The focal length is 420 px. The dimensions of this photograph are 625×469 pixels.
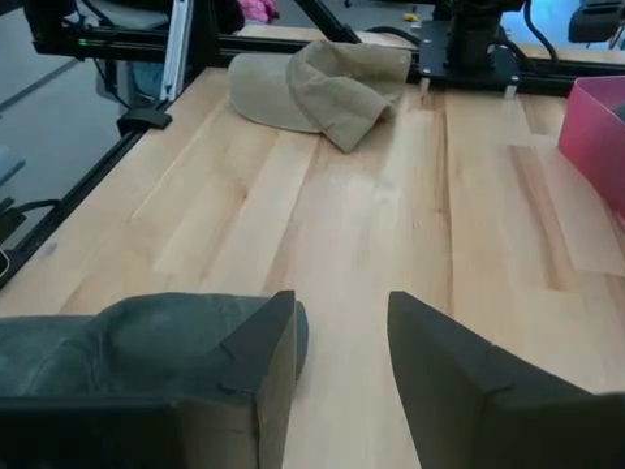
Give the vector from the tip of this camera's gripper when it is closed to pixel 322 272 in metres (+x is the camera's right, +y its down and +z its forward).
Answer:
(-0.002, 0.010, 0.216)

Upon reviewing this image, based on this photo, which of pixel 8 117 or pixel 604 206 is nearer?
pixel 604 206

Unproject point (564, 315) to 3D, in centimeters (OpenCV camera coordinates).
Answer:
(17.7, 5.7, 29.7)

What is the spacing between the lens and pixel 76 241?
347 millimetres

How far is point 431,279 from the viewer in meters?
0.320

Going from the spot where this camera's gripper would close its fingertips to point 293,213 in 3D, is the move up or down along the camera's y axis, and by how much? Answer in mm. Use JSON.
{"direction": "up", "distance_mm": 38}

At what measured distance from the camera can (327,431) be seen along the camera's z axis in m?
0.237

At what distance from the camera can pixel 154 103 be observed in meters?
0.525

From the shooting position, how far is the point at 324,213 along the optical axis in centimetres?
37.5

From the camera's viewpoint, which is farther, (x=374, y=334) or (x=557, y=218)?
(x=557, y=218)

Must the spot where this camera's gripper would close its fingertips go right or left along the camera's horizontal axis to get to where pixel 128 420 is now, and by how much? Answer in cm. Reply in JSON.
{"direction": "left", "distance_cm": 2.4}

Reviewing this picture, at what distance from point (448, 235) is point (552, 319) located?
100 millimetres

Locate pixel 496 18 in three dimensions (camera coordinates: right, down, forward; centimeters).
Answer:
(21.9, -25.6, 50.2)

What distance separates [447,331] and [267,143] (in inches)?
15.76

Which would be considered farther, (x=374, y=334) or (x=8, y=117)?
(x=8, y=117)

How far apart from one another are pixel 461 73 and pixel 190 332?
47.7 centimetres

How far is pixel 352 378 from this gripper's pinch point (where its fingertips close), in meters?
0.168

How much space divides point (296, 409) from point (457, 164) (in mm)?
297

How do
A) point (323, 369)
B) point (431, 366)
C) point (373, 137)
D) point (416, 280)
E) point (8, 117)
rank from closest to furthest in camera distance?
1. point (431, 366)
2. point (323, 369)
3. point (416, 280)
4. point (373, 137)
5. point (8, 117)

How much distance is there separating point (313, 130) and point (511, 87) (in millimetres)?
258

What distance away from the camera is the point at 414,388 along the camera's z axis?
87mm

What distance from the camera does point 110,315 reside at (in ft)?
0.696

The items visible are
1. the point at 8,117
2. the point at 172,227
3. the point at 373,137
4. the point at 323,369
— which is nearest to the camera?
the point at 323,369

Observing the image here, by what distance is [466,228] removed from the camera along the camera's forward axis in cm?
36.1

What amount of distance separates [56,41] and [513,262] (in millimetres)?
720

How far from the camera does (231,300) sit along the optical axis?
23.7 centimetres

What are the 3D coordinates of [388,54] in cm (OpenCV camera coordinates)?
(9.2, -21.9, 51.3)
